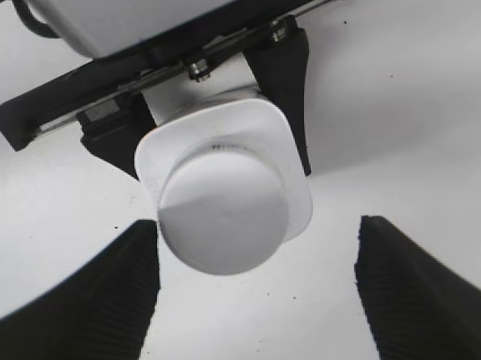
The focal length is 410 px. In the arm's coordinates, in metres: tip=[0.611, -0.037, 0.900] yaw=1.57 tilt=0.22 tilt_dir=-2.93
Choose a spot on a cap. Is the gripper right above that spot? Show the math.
Cap: at (225, 217)
Where the gripper would land: (259, 246)
Gap right in the picture ~ -0.010 m
Gap up in the picture ~ 0.010 m
Picture right, in the arm's axes = (cos(yaw), sin(yaw)) = (cos(1.57), sin(1.57)) = (0.001, 1.000)
Picture up, in the arm's axes = (-sin(yaw), cos(yaw)) = (-1.000, 0.001)
Move = gap right * picture right + gap up * picture up = -0.010 * (0.001, 1.000) + 0.010 * (-1.000, 0.001) = (-0.010, -0.010) m
Goal = tip + move = (0.611, -0.037) + (-0.010, -0.010) = (0.601, -0.047) m
Length of the move = sqrt((-0.010)**2 + (-0.010)**2) = 0.014 m
Lined up (within 0.02 m)? 0.014 < 0.02, so yes
